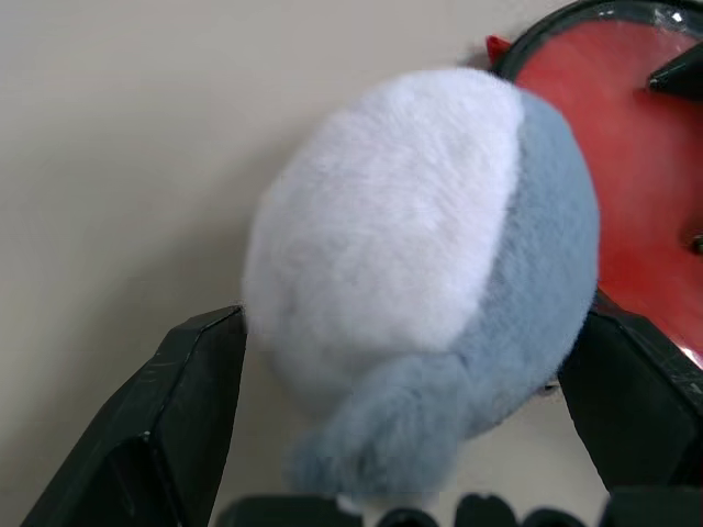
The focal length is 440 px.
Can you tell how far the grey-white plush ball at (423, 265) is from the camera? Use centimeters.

Approx. 6.7 centimeters

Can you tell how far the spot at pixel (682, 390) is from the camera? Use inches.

Approx. 2.4 inches

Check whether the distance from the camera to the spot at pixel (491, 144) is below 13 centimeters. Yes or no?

Yes

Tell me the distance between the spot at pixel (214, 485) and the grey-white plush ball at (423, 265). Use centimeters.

Approx. 5.2 centimeters

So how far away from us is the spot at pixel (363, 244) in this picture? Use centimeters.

Approx. 6.8 centimeters

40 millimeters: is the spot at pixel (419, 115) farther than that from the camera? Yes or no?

Yes

